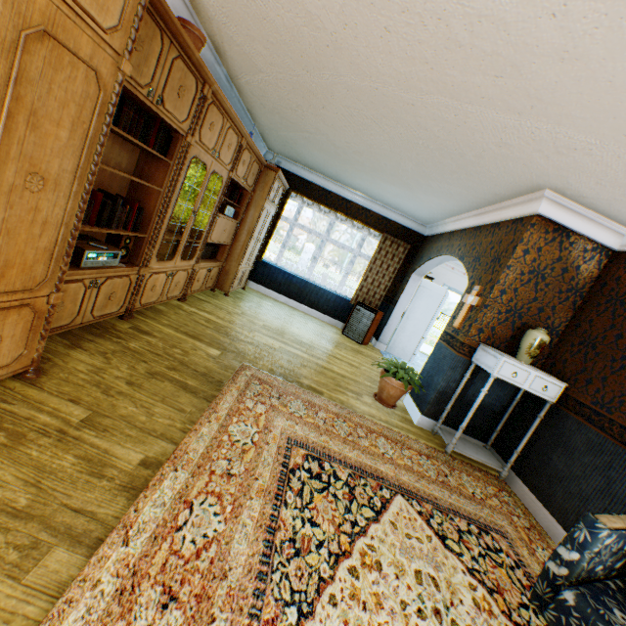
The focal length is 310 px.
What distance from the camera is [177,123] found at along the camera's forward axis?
2.84 metres

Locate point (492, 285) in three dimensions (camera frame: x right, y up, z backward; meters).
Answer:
(2.24, 0.35, -3.90)

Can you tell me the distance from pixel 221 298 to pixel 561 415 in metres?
5.27

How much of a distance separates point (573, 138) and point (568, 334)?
2330mm

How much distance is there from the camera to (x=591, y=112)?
7.25ft

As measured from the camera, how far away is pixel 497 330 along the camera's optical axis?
3.95 m

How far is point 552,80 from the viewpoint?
2.10 metres

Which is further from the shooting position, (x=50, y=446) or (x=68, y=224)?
(x=68, y=224)

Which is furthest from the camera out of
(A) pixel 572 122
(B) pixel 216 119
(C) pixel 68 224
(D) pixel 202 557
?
(B) pixel 216 119

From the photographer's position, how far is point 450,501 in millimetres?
2787

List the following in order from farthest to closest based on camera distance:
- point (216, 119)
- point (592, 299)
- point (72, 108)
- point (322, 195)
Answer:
point (322, 195), point (592, 299), point (216, 119), point (72, 108)

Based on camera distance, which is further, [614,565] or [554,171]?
[554,171]

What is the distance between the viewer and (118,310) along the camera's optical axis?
3244 millimetres

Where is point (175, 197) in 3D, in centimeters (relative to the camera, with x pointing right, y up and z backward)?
(-147, 124, -335)

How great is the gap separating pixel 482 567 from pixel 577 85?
332cm

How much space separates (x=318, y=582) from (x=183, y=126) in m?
3.62

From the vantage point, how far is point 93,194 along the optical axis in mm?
2477

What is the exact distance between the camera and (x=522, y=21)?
1.81 metres

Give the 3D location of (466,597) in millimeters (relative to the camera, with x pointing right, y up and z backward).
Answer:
(931, -1728, -1903)

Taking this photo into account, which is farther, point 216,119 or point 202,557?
point 216,119

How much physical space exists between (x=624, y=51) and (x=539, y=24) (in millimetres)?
471

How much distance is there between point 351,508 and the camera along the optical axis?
2.17 meters

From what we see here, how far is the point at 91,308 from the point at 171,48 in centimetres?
222
